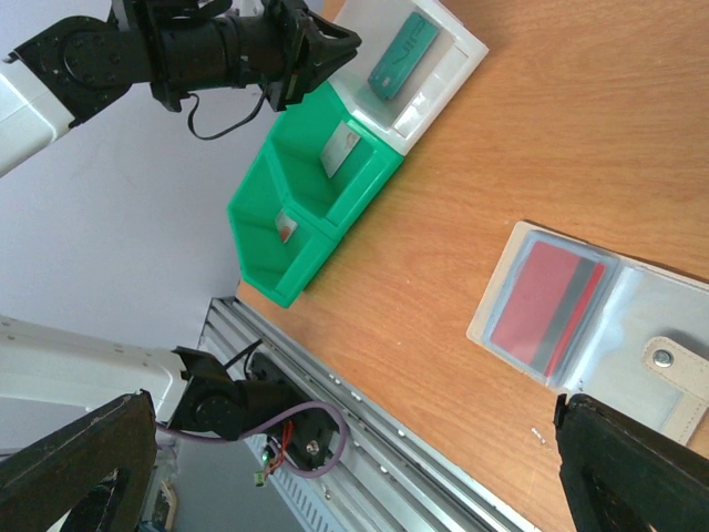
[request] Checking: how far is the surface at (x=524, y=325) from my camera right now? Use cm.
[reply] The surface at (x=524, y=325) sits about 31.9cm away.
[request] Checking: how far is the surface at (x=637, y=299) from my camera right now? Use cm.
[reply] The surface at (x=637, y=299) sits about 26.9cm away.
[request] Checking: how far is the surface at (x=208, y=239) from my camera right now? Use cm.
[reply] The surface at (x=208, y=239) sits about 75.5cm away.
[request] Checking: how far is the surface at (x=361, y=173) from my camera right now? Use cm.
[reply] The surface at (x=361, y=173) sits about 44.7cm away.
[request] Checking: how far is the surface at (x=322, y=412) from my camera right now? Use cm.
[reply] The surface at (x=322, y=412) sits about 47.5cm away.
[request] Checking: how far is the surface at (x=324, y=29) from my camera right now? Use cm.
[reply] The surface at (x=324, y=29) sits about 42.8cm away.
